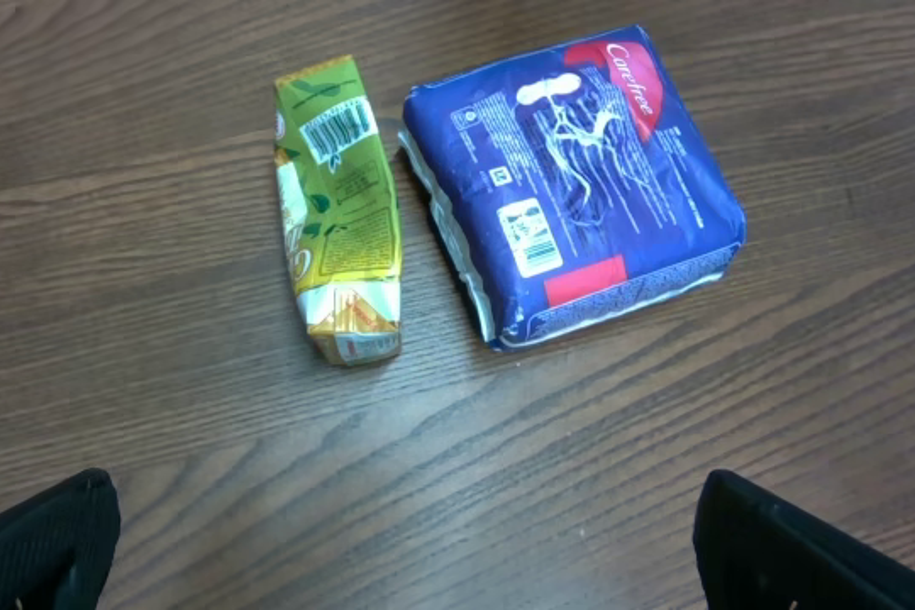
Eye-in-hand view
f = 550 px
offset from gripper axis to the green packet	2.6 cm to the left, 1.4 cm up
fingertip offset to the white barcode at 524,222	5.5 cm to the right, 0.0 cm up, 15.7 cm forward
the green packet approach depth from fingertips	16.8 cm
